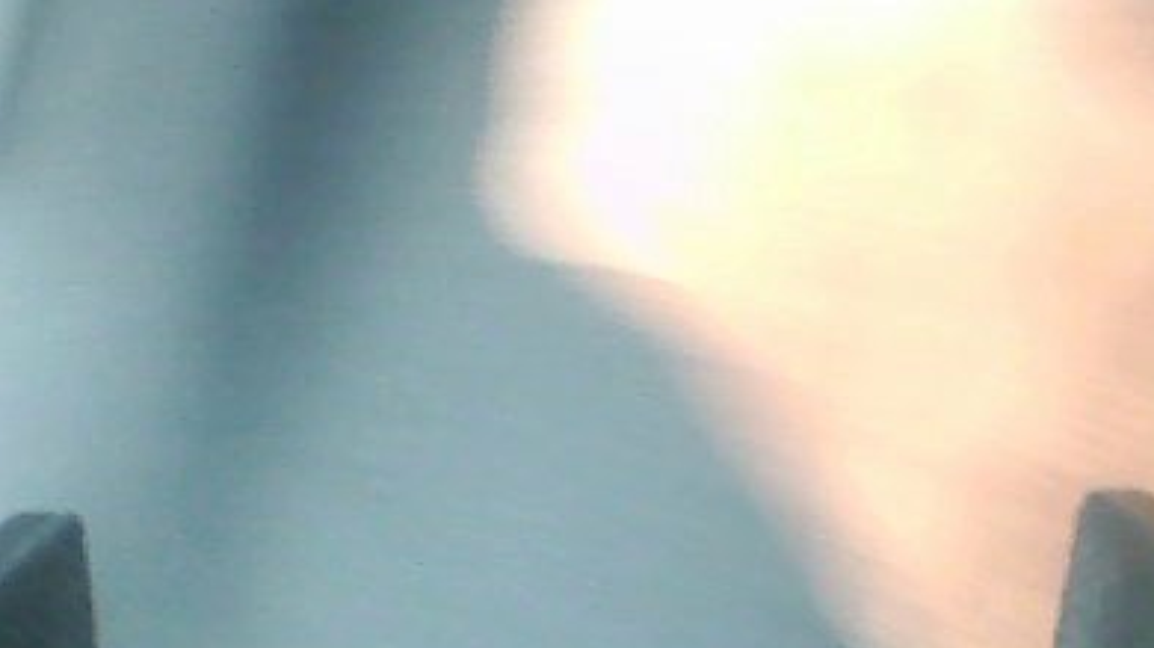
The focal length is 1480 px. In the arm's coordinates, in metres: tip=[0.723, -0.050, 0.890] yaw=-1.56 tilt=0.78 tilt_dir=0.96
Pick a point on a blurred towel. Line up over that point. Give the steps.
Blurred towel: at (1040, 250)
Going straight down, the gripper lands at: (1124, 466)
Gap right in the image ≈ -0.013 m
Gap up in the image ≈ 0.034 m
Image right, in the arm's axes = (cos(yaw), sin(yaw)) = (cos(-1.56), sin(-1.56)) = (0.011, -1.000)
Image up, in the arm's axes = (-sin(yaw), cos(yaw)) = (1.000, 0.011)
Move = gap right × image right + gap up × image up = -0.013 × (0.011, -1.000) + 0.034 × (1.000, 0.011) = (0.034, 0.013) m
Target = tip + move = (0.723, -0.050) + (0.034, 0.013) = (0.757, -0.037) m
Length of the move = √(0.034² + 0.013²) = 0.036 m
Lined up already (within 0.02 m)? 0.036 ≥ 0.02, so no
